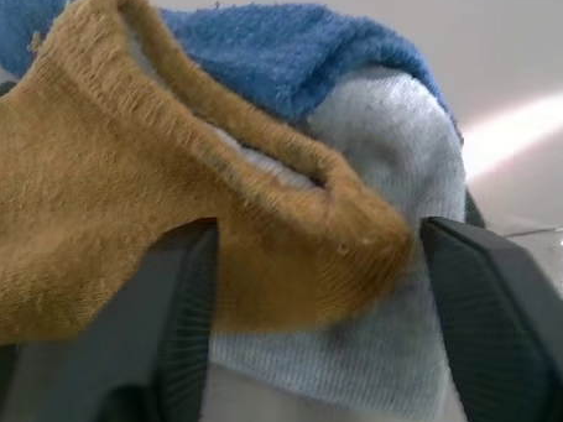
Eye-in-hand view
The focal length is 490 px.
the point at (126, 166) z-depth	11.1cm.
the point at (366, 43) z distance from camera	11.7cm.
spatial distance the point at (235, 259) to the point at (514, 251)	5.2cm.
